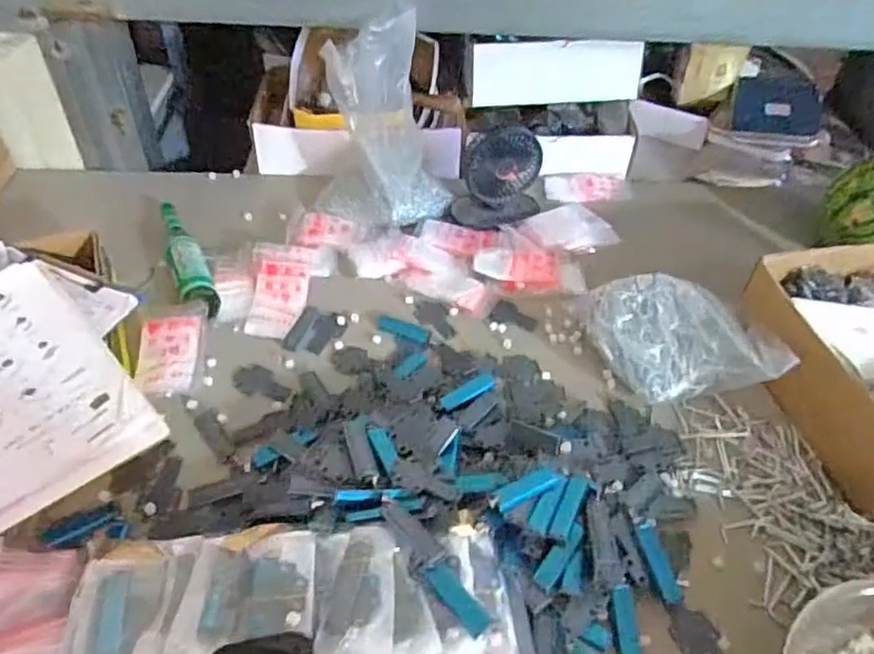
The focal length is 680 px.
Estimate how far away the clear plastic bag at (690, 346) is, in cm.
84.6
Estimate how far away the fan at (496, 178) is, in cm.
104.1
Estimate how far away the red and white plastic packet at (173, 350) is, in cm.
84.6
